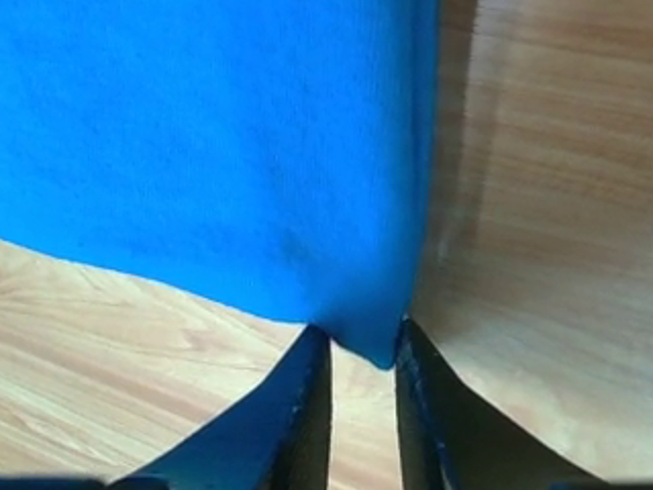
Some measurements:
Question: Estimate how far from the lens the spot at [245, 215] is.
A. 0.065 meters
B. 0.032 meters
C. 0.016 meters
D. 0.133 meters
Answer: D

Question: How much more remote from the camera is the spot at [11, 348] than the spot at [278, 160]?
A. 0.207 meters
B. 0.121 meters
Answer: B

Question: How much distance lies between the spot at [280, 254] and the spot at [245, 215], point to point?
Answer: 0.009 meters

Question: The spot at [129, 307] — depth?
A. 0.191 meters
B. 0.408 meters
Answer: A

Question: Estimate the distance from the camera to the spot at [288, 429].
A. 0.185 meters
B. 0.093 meters
Answer: B

